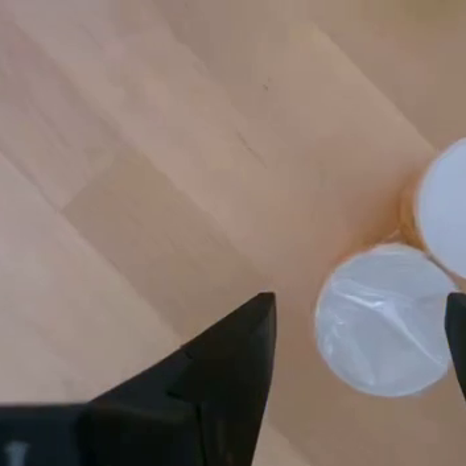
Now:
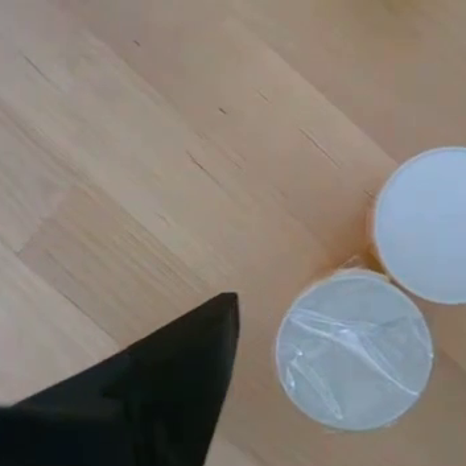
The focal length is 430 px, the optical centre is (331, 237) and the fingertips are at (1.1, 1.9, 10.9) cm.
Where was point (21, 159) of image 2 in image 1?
[70, 121]
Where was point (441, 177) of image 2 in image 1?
out of view
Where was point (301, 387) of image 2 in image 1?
[339, 353]
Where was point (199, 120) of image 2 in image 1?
[244, 95]
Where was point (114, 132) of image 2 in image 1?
[160, 101]
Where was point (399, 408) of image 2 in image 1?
[429, 378]
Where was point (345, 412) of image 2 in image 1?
[378, 379]
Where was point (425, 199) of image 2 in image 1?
out of view
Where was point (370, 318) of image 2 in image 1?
[407, 292]
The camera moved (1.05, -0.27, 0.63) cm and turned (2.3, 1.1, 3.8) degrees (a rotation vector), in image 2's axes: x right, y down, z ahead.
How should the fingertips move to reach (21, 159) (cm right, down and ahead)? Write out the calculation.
Same point in image 1: (70, 121)
Lens distortion: small
Corrected for the turn = (70, 121) rotated by (-2.3, -1.1, -3.8) degrees = (54, 156)
Shift in x = 54 - 21 = 33 px
Pixels from centre = 54 - 331 = -277 px
Depth = (focal length * move right - pixels from centre * move ahead) / shift = (430 * 1.05 - (-277) * 0.63) / 33 = (451.5 - (-174.51)) / 33 = 626.01 / 33 = 19.0 cm
Right of the camera ~ -13.9 cm
Down from the camera ~ -3.5 cm
From the fingertips = (right, down, depth) - fingertips = (-13.9, -3.5, 19.0) - (1.1, 1.9, 10.9) = (-15.0, -5.4, 8.1) cm
Would closing now pinch that exact spot? no
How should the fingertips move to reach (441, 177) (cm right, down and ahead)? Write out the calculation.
Same point in image 1: out of view, so can't triangulate
Depth by eye ~ 11.7 cm
Right of the camera = (x - centre x) * depth / focal length = (441 - 331) * 11.7 / 430 = 3.0 cm
Down from the camera = (y - centre y) * depth / focal length = (177 - 237) * 11.7 / 430 = -1.6 cm
From the fingertips = (right, down, depth) - fingertips = (3.0, -1.6, 11.7) - (1.1, 1.9, 10.9) = (1.9, -3.5, 0.8) cm
Would closing now pinch that exact spot? no
